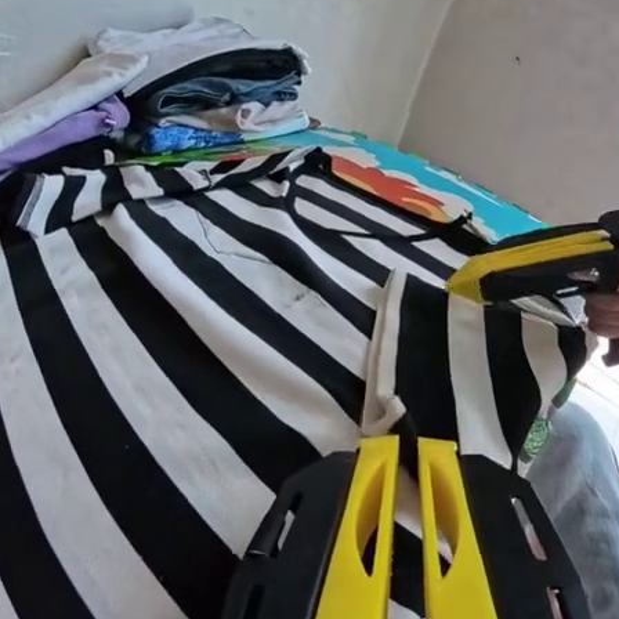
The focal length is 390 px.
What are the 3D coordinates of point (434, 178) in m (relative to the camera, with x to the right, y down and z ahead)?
(0.284, -0.332, 0.921)

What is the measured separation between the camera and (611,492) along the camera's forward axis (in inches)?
14.24

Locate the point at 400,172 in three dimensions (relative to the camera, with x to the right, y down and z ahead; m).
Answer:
(0.193, -0.329, 0.895)

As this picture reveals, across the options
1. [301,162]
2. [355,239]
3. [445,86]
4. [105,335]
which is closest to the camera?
[105,335]

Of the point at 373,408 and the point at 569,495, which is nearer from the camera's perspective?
the point at 373,408

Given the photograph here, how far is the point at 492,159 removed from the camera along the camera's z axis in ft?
6.401

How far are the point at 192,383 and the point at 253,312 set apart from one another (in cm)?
9.9

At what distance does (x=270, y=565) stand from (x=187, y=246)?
0.436 metres

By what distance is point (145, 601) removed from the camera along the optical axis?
16.6 cm

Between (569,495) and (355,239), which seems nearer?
(569,495)

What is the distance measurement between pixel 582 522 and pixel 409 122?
2.300m

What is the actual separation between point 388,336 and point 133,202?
414 millimetres

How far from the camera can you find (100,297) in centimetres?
38.4

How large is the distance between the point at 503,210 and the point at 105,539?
0.952 m

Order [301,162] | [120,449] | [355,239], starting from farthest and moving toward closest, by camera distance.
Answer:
[301,162] > [355,239] > [120,449]

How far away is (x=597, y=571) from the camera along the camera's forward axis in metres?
0.302

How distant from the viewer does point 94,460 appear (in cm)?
24.0

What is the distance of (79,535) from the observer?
0.647ft

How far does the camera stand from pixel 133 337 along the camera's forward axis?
0.341m

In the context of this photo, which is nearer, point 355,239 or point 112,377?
point 112,377

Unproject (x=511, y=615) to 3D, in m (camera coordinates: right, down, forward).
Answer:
(0.035, 0.054, 0.048)

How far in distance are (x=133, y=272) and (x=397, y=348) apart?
0.284 meters

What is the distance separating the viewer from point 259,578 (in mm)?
68
